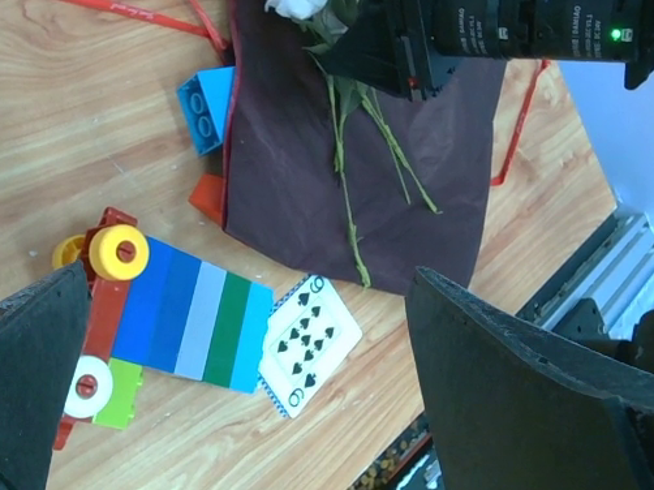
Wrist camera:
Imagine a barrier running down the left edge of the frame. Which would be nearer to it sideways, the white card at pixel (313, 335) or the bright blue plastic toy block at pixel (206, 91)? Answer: the bright blue plastic toy block
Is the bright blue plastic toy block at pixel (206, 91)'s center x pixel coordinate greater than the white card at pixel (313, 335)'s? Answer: no
